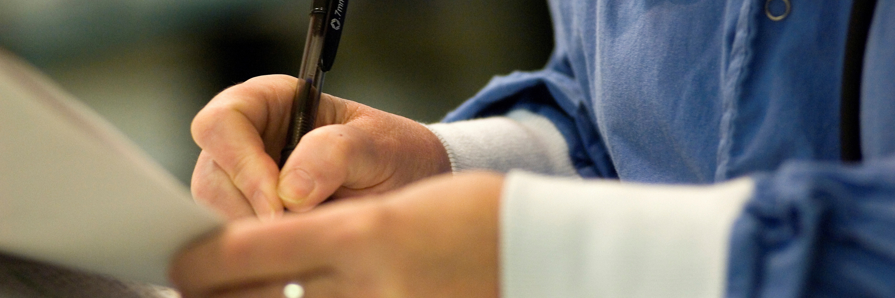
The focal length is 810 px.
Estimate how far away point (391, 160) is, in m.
0.329
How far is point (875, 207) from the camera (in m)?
0.175
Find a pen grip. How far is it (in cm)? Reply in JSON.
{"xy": [302, 115], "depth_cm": 31.9}
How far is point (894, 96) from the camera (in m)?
0.223
